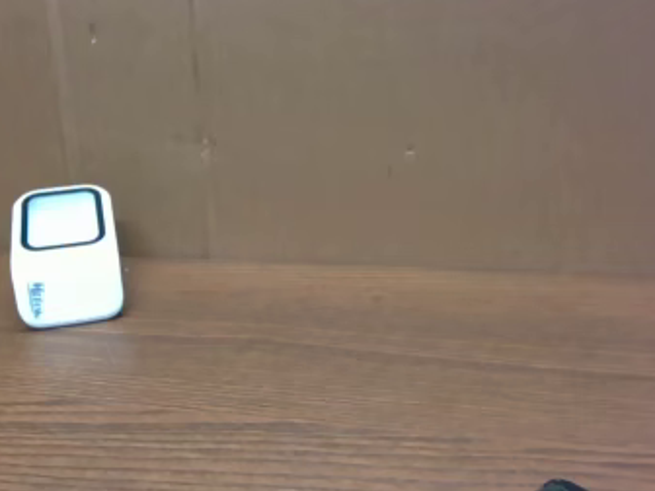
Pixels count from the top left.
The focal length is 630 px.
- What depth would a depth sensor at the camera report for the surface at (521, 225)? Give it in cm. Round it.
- 61 centimetres
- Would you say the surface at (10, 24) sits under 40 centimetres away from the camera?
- nope
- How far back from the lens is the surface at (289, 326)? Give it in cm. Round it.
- 52 centimetres
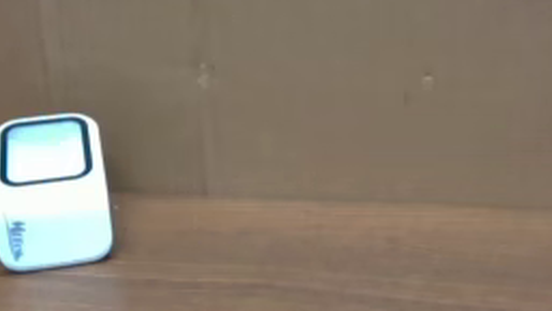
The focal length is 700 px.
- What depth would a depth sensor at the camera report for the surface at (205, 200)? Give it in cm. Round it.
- 65 centimetres
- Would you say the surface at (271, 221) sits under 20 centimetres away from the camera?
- nope
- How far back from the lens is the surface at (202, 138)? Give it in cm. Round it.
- 64 centimetres
